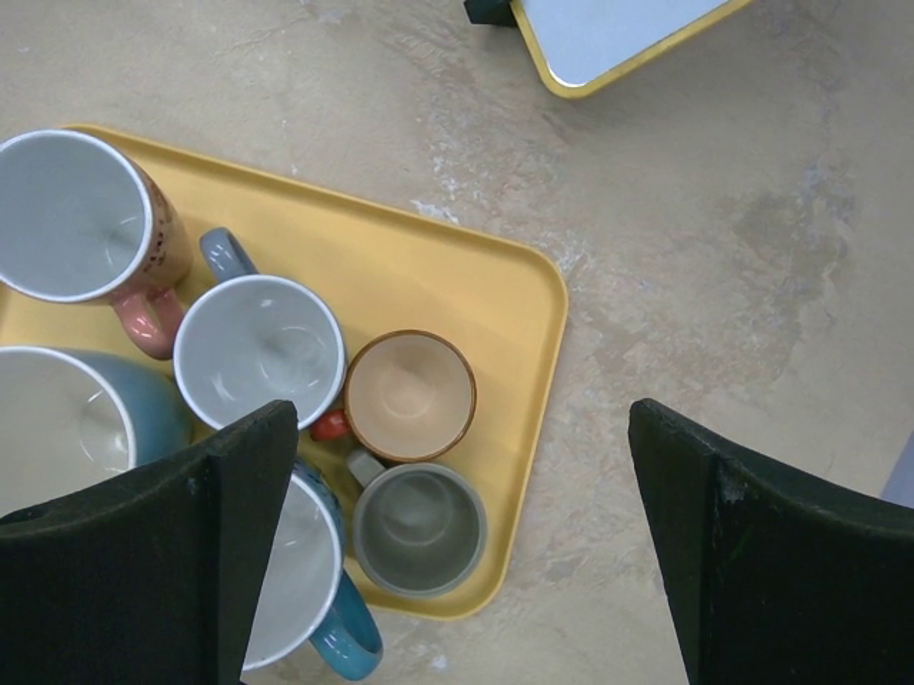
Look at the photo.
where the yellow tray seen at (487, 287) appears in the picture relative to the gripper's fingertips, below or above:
above
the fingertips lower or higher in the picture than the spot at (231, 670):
higher
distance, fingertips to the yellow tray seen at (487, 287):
19.3 centimeters
